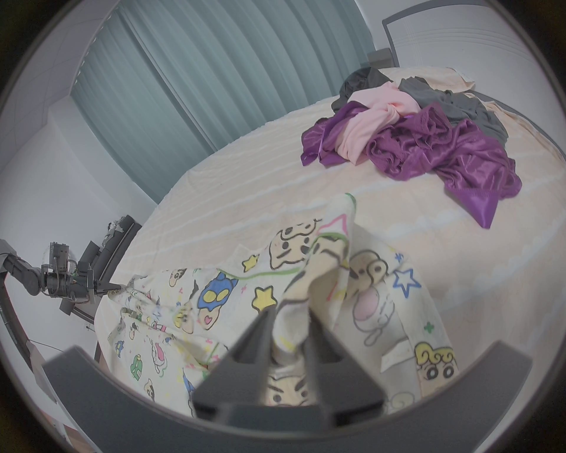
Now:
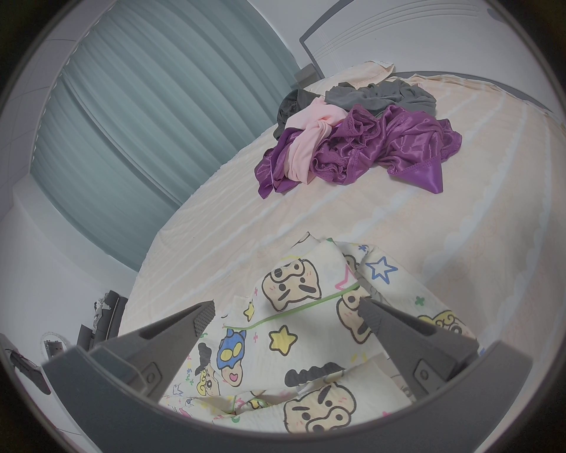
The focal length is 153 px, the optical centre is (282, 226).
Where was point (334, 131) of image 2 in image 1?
[401, 121]
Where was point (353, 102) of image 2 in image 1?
[429, 100]
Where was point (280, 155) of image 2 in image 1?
[336, 126]
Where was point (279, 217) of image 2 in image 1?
[315, 189]
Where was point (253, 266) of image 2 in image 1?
[274, 229]
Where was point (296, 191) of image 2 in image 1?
[341, 168]
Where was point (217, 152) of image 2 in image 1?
[266, 110]
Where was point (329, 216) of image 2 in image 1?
[369, 205]
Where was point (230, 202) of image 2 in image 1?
[267, 160]
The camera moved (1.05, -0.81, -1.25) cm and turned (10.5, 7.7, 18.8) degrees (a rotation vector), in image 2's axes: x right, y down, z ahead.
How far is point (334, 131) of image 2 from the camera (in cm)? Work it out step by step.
Match in image 1: (401, 121)
Lens distortion: too large to triangulate
Depth by eye ≈ 22.8 cm
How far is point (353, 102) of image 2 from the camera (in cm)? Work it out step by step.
Match in image 1: (429, 100)
Lens distortion: too large to triangulate
Depth by eye ≈ 22.3 cm
